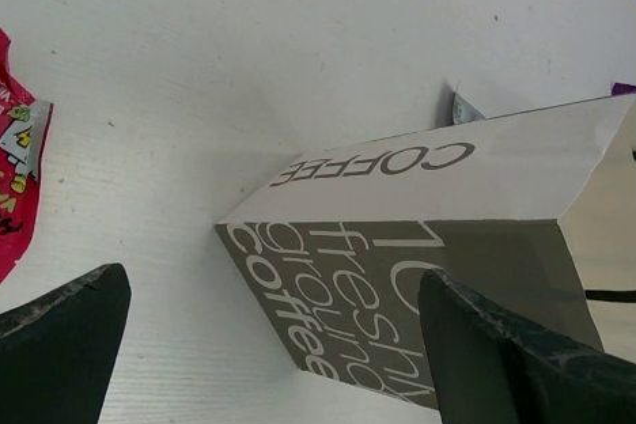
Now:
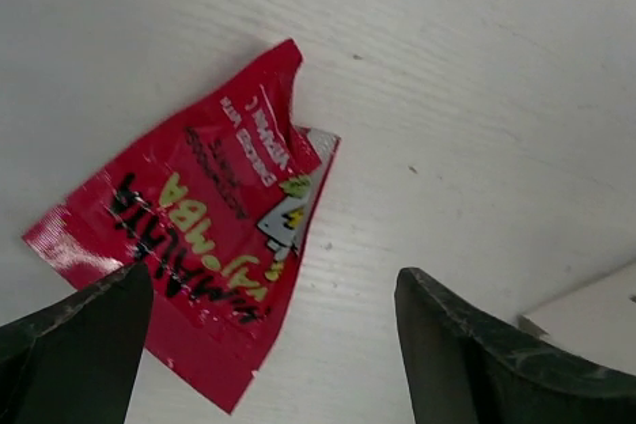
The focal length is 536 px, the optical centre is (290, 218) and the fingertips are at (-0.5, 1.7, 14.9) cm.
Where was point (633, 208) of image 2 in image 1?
[267, 142]
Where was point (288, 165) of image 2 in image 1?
[10, 98]
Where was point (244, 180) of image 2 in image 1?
out of view
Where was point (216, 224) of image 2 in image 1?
out of view
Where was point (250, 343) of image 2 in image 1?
[10, 248]
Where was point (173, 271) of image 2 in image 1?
out of view
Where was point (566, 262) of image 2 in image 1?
[239, 186]
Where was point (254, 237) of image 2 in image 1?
out of view
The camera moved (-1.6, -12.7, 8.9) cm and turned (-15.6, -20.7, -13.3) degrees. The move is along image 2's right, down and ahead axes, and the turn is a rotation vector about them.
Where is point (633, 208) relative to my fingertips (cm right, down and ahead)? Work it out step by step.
Match in image 1: (267, 142)
Lens distortion: small
Corrected for the turn = (267, 142) rotated by (15.6, 20.7, 13.3) degrees = (513, -6)
Shift in y = -6 − 208 = -214 px
Pixels from centre = -6 − 218 = -224 px
Depth = (focal length × move down − pixels from centre × move ahead) / shift = (536 × (-12.7) − (-224) × 8.9) / (-214) = (-6807.2 − (-1993.6)) / (-214) = -4813.6 / (-214) = 22.5 cm
Right of the camera ≈ 14.6 cm
Down from the camera ≈ -0.4 cm
Offset = (right, down, depth) − fingertips = (14.6, -0.4, 22.5) − (-0.5, 1.7, 14.9) = (15.1, -2.1, 7.6) cm
Between the fingers? no
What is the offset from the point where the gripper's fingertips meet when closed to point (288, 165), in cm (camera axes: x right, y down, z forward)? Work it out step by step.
Match in image 1: (10, 98)
Lens distortion: small
Corrected for the turn = (10, 98) rotated by (15.6, 20.7, 13.3) degrees = (258, -89)
Shift in y = -89 − 165 = -254 px
Pixels from centre = -89 − 218 = -307 px
Depth = (focal length × move down − pixels from centre × move ahead) / shift = (536 × (-12.7) − (-307) × 8.9) / (-254) = (-6807.2 − (-2732.3)) / (-254) = -4074.9 / (-254) = 16.0 cm
Right of the camera = (x − centre x) × depth / focal length = (288 − 290) × 16.0 / 536 = -0.1 cm
Down from the camera = (y − centre y) × depth / focal length = (165 − 218) × 16.0 / 536 = -1.6 cm
Offset = (right, down, depth) − fingertips = (-0.1, -1.6, 16.0) − (-0.5, 1.7, 14.9) = (0.4, -3.3, 1.1) cm
Between the fingers? no
